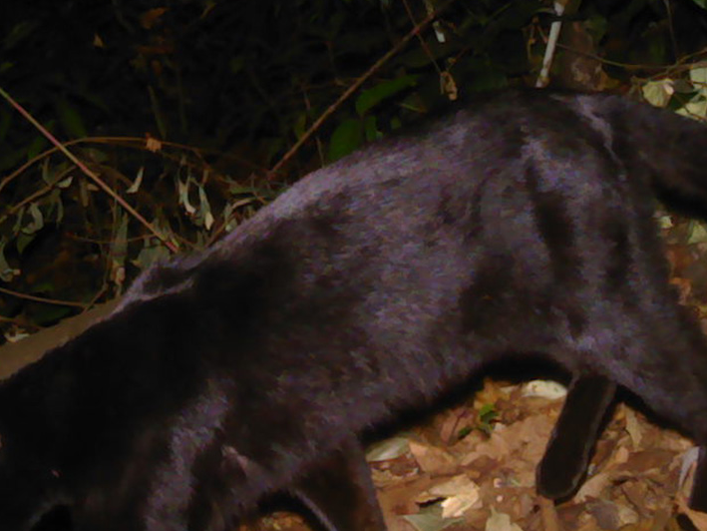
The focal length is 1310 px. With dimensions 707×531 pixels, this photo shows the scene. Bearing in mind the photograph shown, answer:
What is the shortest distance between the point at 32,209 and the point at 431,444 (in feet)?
6.93

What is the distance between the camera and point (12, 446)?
11.7ft

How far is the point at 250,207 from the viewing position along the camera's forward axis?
5.55 metres

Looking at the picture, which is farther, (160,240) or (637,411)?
(160,240)

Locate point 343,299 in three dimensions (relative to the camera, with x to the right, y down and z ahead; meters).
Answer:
(-0.03, 0.09, 3.54)

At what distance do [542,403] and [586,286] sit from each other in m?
0.93

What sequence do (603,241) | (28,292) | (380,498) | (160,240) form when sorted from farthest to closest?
(28,292), (160,240), (380,498), (603,241)

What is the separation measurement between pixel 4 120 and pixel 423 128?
3.27m

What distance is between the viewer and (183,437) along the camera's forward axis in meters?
3.44

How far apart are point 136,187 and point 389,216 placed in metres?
1.99

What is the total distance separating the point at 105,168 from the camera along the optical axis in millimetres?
5546

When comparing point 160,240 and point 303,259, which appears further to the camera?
point 160,240

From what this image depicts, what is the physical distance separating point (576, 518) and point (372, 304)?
87 cm

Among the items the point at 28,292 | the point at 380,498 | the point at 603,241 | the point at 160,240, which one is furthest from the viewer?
the point at 28,292

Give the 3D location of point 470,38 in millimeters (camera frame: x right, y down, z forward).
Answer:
(508, -986, 5672)

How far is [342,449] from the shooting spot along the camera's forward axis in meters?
3.67

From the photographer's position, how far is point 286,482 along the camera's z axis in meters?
3.64

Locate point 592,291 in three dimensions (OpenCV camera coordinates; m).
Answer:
(0.65, 0.07, 3.52)

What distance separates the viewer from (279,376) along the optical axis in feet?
11.6

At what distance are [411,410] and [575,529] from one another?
80 centimetres

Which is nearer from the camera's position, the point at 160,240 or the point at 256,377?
the point at 256,377

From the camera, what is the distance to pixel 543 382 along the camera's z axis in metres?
4.44

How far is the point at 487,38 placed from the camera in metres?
5.58
